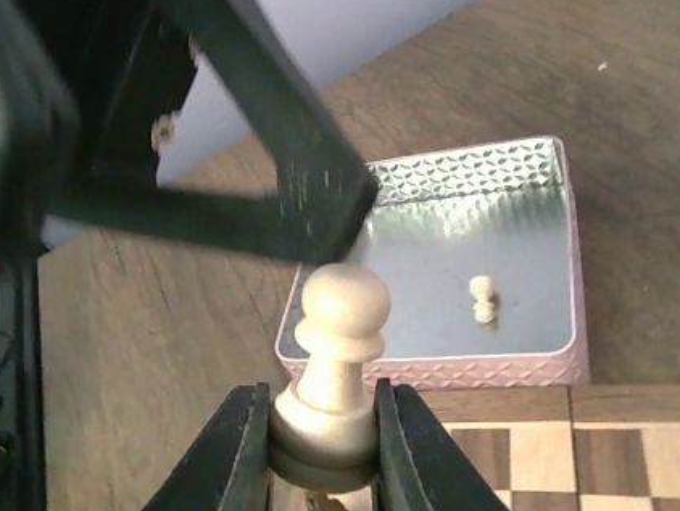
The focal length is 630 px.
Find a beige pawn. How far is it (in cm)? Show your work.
Pixel: (323, 416)
Opposite edges: (319, 490), (338, 265)
Span in pixels = √((338 − 319)² + (490 − 265)²) = 226 px
Physical span ≈ 2.8 cm
Depth = focal length × physical span ÷ span in pixels = 630 × 2.8 ÷ 226 = 7.8 cm
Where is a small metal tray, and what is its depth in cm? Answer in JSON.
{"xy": [487, 210], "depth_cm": 45.8}
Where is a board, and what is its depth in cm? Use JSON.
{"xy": [613, 469], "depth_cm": 28.0}
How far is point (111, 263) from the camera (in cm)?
60.2
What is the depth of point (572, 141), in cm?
48.1
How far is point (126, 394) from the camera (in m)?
0.469
